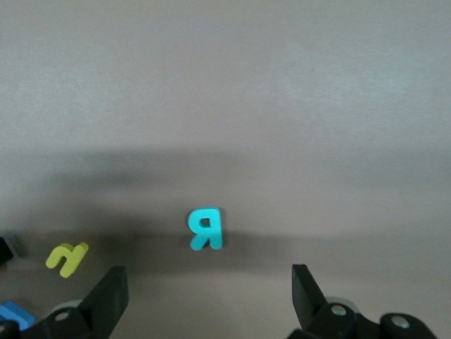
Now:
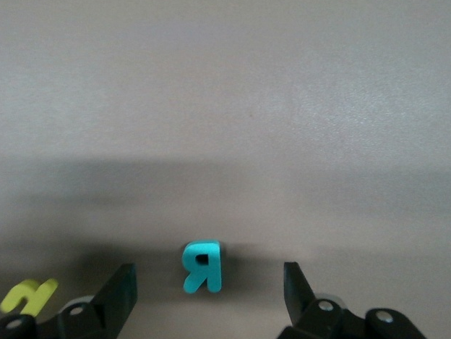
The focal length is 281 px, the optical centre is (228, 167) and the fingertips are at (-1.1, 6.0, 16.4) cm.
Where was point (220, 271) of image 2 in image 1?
[220, 232]
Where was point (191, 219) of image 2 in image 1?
[194, 190]
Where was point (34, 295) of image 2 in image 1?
[71, 255]
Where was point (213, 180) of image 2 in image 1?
[212, 156]
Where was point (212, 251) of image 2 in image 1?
[213, 215]
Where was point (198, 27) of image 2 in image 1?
[194, 25]
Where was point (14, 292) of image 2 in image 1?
[56, 252]
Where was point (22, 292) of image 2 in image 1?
[61, 252]
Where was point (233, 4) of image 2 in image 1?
[224, 3]
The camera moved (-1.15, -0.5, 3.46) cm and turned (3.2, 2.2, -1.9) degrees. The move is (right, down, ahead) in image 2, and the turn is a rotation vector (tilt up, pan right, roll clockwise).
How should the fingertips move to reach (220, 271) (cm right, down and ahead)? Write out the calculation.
Match in image 1: (220, 232)
Lens distortion: small
With the camera's turn undone = (220, 232) rotated by (-3.2, -2.2, 1.9) degrees = (207, 248)
Parallax in y = 248 - 271 = -23 px
Pixels from centre = 248 - 167 = 81 px
Depth = (focal length * move down - pixels from centre * move ahead) / parallax = (281 * (-0.5) - 81 * 3.46) / (-23) = (-140.5 - 280.26) / (-23) = -420.76 / (-23) = 18.3 cm
Right of the camera = (x - centre x) * depth / focal length = (220 - 228) * 18.3 / 281 = -0.5 cm
Down from the camera = (y - centre y) * depth / focal length = (271 - 167) * 18.3 / 281 = 6.8 cm
From the fingertips = (right, down, depth) - fingertips = (-0.5, 6.8, 18.3) - (-1.1, 6.0, 16.4) = (0.6, 0.8, 1.9) cm
Would closing now pinch that exact spot? no
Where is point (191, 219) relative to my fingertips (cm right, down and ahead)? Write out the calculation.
Match in image 1: (194, 190)
Lens distortion: small
With the camera's turn undone = (194, 190) rotated by (-3.2, -2.2, 1.9) degrees = (182, 205)
Parallax in y = 205 - 219 = -14 px
Pixels from centre = 205 - 167 = 38 px
Depth = (focal length * move down - pixels from centre * move ahead) / parallax = (281 * (-0.5) - 38 * 3.46) / (-14) = (-140.5 - 131.48) / (-14) = -271.98 / (-14) = 19.4 cm
Right of the camera = (x - centre x) * depth / focal length = (191 - 228) * 19.4 / 281 = -2.6 cm
Down from the camera = (y - centre y) * depth / focal length = (219 - 167) * 19.4 / 281 = 3.6 cm
From the fingertips = (right, down, depth) - fingertips = (-2.6, 3.6, 19.4) - (-1.1, 6.0, 16.4) = (-1.5, -2.4, 3.0) cm
Would closing now pinch that exact spot? no
